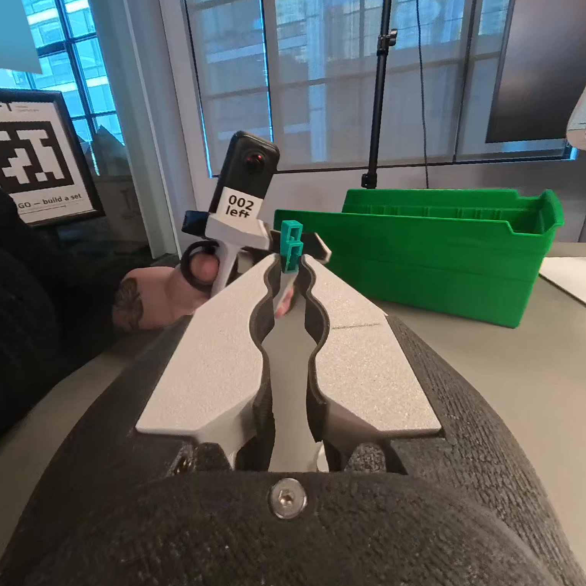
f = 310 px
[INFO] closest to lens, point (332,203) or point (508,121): point (508,121)
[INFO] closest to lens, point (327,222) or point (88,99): point (327,222)
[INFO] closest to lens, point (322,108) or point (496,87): point (496,87)
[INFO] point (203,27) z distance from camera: 2.60 m
